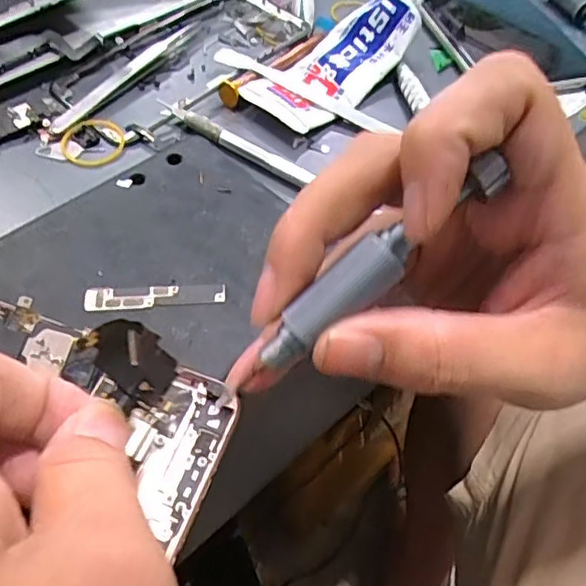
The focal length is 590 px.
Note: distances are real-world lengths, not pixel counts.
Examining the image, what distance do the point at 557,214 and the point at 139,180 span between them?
17.2 centimetres

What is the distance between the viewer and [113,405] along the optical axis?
0.165 metres

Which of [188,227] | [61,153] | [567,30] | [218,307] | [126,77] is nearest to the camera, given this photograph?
[218,307]

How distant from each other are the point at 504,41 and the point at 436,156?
311 millimetres

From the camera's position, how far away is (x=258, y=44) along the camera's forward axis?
357mm

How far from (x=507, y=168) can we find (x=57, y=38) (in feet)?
0.860

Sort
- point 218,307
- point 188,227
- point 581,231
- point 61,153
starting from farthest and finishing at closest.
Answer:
1. point 61,153
2. point 188,227
3. point 218,307
4. point 581,231

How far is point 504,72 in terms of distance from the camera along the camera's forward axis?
14.8 centimetres

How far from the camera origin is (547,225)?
0.166 metres

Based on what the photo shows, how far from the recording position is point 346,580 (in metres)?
0.842

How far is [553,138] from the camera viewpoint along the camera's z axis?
0.501 feet

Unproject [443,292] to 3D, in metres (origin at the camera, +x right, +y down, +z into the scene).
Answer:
(0.056, 0.000, 0.221)

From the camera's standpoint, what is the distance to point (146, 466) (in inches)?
7.17

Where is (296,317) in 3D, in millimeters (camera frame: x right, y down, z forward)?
(1, 7, 164)

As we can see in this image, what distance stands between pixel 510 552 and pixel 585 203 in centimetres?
34.3

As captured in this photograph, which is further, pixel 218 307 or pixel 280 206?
pixel 280 206

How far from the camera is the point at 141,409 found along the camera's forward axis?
0.563 feet

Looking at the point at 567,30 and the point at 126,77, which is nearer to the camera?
the point at 126,77

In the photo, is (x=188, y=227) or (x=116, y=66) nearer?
(x=188, y=227)

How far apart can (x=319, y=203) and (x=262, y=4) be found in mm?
257

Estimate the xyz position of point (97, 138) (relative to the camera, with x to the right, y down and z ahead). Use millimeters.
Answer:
(-97, -77, 295)

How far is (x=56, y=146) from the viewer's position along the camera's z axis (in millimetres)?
291

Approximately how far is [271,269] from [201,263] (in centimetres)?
7.2
